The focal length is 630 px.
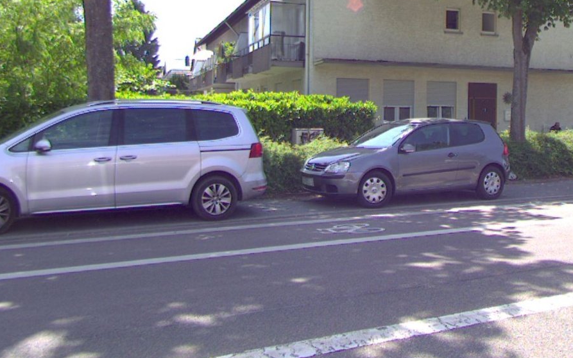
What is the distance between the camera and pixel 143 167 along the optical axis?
9.18m

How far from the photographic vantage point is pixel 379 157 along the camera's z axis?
1068 centimetres

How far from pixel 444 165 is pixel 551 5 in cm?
638

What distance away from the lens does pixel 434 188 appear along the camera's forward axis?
12.5 meters

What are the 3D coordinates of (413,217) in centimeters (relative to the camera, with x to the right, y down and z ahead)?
(185, 55, 911)

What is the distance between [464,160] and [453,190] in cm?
100

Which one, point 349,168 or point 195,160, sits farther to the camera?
point 349,168

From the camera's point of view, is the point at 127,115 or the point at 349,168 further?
the point at 349,168

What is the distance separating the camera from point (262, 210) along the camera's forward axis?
1008 centimetres

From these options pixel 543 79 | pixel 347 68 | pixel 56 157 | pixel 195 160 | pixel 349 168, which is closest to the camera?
pixel 56 157

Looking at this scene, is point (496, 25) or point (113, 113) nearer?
point (113, 113)

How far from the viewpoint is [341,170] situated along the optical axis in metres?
10.5

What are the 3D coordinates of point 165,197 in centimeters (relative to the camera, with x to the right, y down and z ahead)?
(-168, 23, 934)

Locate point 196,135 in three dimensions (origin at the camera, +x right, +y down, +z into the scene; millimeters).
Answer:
(-1291, -631, 9444)

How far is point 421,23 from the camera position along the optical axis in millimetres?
22932

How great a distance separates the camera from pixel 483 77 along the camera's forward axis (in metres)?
23.8

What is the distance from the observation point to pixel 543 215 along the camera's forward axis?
8902 millimetres

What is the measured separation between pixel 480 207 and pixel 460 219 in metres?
1.40

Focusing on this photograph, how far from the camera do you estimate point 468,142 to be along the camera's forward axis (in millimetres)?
11455

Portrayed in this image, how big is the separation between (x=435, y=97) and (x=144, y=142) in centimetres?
1632

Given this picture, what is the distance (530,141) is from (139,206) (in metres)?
9.95

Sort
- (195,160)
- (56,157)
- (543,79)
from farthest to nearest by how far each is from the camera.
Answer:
(543,79), (195,160), (56,157)

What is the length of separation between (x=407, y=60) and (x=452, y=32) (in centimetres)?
297
